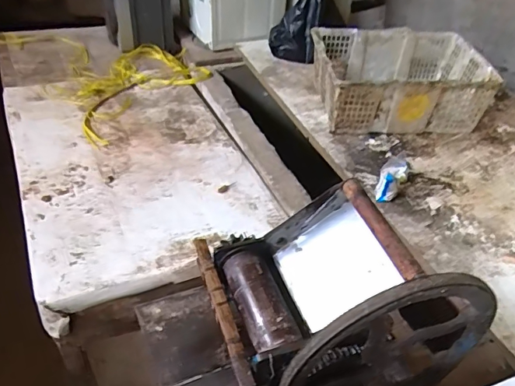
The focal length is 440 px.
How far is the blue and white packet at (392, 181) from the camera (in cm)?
105.2
